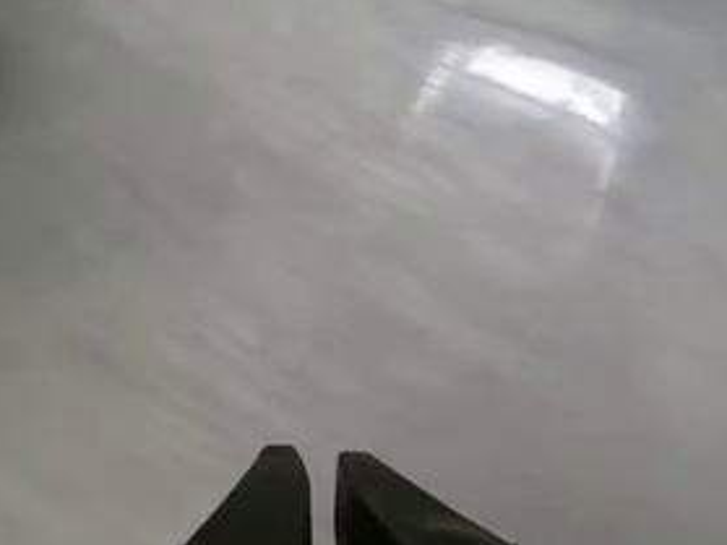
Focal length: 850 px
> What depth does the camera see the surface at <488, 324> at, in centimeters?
Looks like 15.7 cm.
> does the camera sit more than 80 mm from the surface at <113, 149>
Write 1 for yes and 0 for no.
1
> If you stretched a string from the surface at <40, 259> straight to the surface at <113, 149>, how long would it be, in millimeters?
About 28 mm.
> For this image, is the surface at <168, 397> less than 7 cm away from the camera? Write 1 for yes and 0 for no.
0
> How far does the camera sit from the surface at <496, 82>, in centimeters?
About 16.0 cm.
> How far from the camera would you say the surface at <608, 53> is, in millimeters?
The depth is 157 mm.
